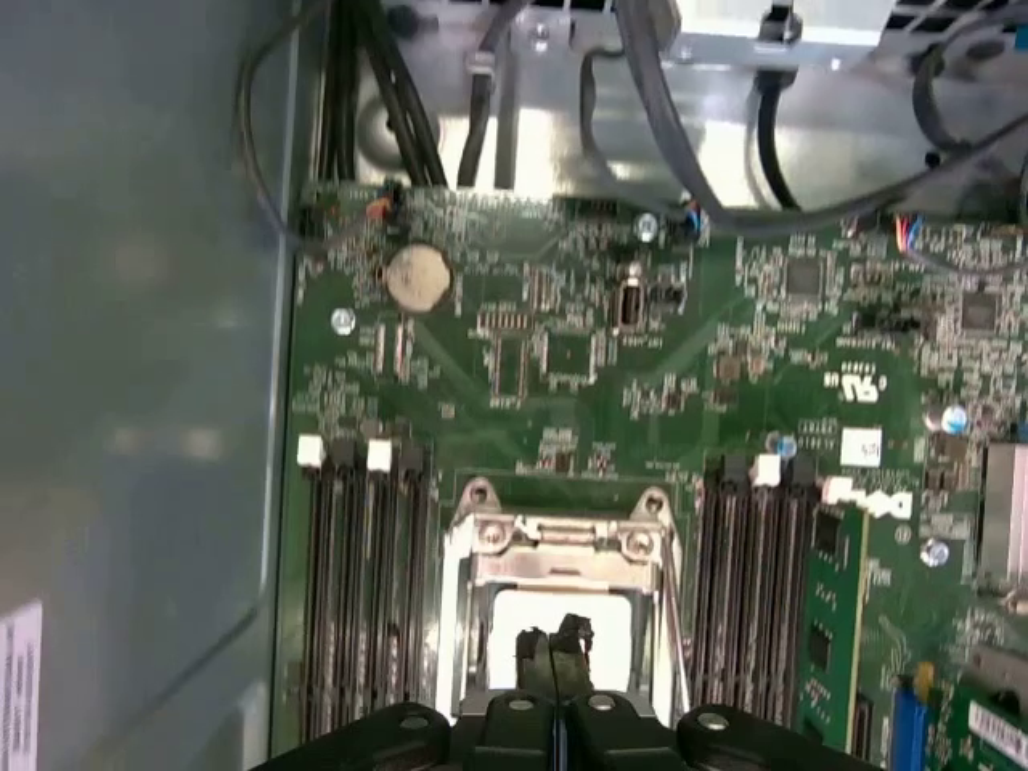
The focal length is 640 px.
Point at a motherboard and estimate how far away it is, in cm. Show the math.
Position in the image: (805, 394)
Edges: (652, 696), (666, 222)
Span in pixels = sqrt((666 - 652)^2 + (696 - 222)^2) = 474 px
Actual span: about 15.3 cm
Distance = focal length * actual span / span in pixels = 640 * 15.3 / 474 = 20.7 cm
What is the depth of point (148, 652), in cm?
13.4
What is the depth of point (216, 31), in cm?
14.6
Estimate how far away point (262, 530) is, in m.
0.195
